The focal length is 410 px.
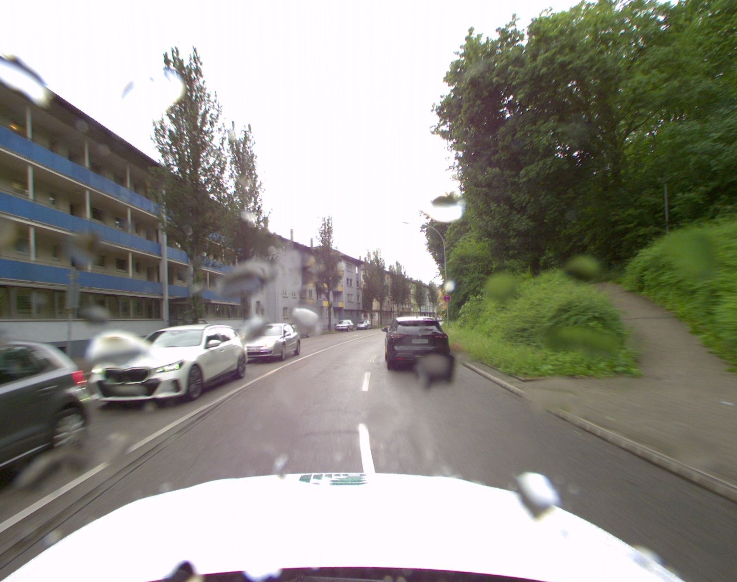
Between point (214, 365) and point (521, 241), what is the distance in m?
18.9

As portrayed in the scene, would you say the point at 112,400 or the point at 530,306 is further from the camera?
the point at 530,306

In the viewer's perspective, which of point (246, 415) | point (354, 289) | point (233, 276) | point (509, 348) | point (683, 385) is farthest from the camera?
point (354, 289)

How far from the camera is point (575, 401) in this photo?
284 inches

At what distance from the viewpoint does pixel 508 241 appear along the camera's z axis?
23.7m

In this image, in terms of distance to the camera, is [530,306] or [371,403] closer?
[371,403]

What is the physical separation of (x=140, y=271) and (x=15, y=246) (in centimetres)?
919

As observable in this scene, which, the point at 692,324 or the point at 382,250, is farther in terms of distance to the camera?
the point at 382,250

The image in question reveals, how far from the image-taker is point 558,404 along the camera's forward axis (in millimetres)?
7045

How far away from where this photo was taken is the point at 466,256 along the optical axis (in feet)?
126

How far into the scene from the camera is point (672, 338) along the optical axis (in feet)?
39.1

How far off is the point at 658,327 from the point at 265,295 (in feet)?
138

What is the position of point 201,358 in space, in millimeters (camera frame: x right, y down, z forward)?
(-3551, 1392, 8206)

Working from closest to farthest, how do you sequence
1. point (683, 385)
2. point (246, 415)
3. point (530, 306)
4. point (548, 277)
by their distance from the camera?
point (246, 415) → point (683, 385) → point (530, 306) → point (548, 277)

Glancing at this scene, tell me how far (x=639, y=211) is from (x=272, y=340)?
2155cm

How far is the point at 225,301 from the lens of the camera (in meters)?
37.2

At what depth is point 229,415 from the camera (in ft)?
20.9

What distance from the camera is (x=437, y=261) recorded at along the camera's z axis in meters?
64.2

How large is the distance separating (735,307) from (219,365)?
10747 millimetres

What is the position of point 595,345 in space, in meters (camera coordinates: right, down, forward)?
(5.30, 1.31, 10.30)

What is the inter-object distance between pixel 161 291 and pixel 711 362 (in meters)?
27.1

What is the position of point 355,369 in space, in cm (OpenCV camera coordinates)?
(-47, 240, 1251)

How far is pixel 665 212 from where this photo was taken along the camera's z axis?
2354 cm
